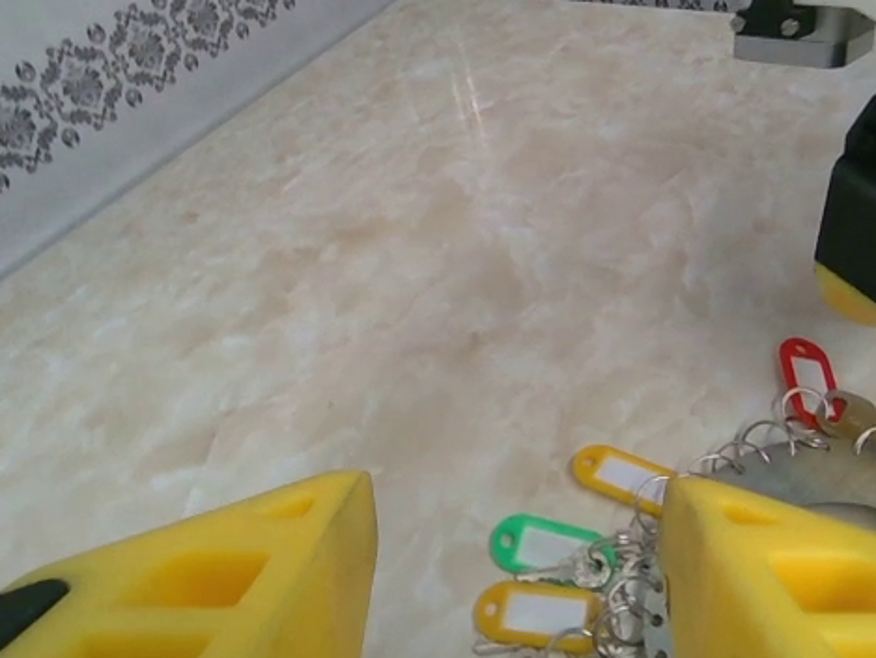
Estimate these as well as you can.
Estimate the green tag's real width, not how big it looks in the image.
0.7 in or so.

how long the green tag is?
I'd put the green tag at 1.5 in.

